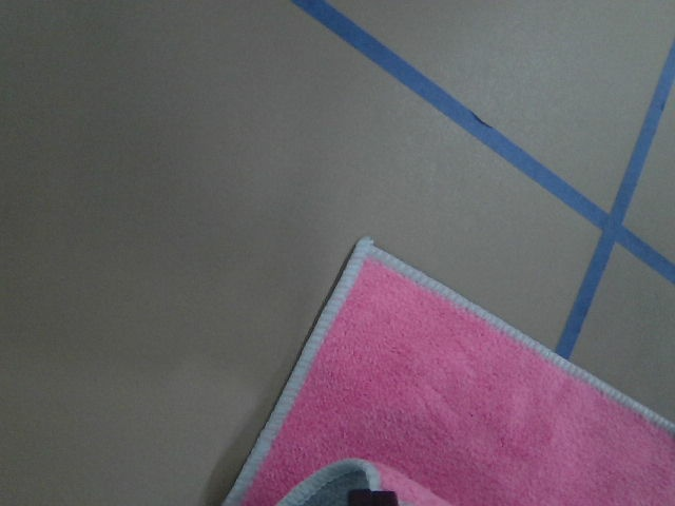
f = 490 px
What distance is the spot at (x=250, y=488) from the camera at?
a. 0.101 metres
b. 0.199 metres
b.

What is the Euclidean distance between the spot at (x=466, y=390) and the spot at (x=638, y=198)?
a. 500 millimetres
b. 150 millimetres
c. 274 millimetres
b.

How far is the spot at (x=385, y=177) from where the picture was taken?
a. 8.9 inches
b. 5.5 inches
a.

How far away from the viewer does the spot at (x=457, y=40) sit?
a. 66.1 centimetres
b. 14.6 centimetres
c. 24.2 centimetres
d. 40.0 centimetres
c.

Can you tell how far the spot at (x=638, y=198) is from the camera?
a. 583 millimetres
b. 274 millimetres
b.

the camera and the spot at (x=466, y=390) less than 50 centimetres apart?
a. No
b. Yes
b.

